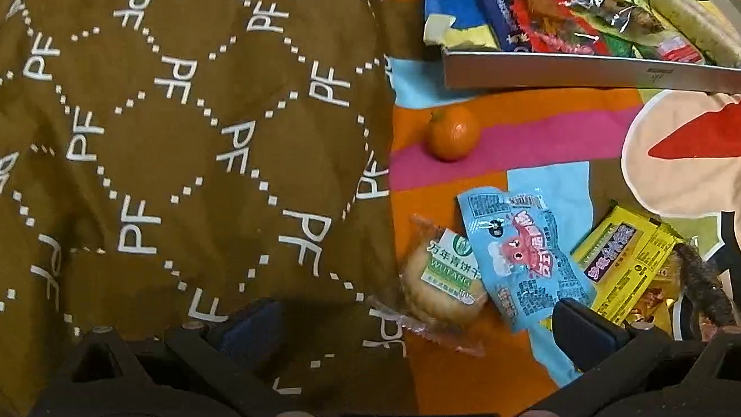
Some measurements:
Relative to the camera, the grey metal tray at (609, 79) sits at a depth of 0.285 metres.
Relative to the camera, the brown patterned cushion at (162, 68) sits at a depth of 0.224 metres.
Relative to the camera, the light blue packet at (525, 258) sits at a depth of 0.223 metres.
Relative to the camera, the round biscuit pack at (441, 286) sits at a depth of 0.213 metres.
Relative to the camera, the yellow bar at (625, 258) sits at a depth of 0.232 metres.
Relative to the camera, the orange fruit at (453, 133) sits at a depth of 0.254 metres.
